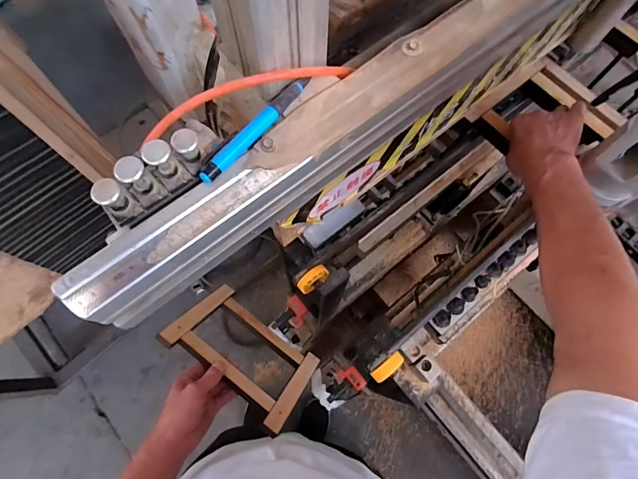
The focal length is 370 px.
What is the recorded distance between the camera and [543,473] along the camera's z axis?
234 millimetres

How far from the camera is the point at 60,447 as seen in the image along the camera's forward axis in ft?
4.502

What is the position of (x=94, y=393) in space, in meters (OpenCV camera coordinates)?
(-0.872, 0.597, 1.441)

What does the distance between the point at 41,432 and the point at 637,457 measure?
1.809 meters

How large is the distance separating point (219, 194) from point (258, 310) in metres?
1.353

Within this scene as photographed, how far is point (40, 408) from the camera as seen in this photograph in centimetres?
141.4

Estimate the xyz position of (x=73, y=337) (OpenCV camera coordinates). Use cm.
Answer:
(-101.1, 40.5, 152.8)

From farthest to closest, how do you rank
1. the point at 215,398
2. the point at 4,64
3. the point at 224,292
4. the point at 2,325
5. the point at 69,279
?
the point at 2,325 → the point at 224,292 → the point at 215,398 → the point at 4,64 → the point at 69,279

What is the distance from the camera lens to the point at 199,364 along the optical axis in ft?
1.893

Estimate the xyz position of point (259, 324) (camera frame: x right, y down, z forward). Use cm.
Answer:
(-11.5, 16.3, 71.1)

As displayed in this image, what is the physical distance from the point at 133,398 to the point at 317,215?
4.679ft

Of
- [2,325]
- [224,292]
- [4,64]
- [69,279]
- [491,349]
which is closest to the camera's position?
[69,279]

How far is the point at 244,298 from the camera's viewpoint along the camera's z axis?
1567mm

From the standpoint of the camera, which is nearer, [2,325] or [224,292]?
[224,292]

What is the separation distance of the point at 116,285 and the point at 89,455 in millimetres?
1525

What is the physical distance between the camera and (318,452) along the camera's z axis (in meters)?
0.514

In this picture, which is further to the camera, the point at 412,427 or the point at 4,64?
the point at 412,427

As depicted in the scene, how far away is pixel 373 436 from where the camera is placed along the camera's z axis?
1.384 m

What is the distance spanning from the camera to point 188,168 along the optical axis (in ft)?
0.924

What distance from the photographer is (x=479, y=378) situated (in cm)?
147.4

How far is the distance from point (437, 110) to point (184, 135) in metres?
0.298

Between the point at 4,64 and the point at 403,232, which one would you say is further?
the point at 403,232

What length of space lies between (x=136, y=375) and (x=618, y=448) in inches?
63.54
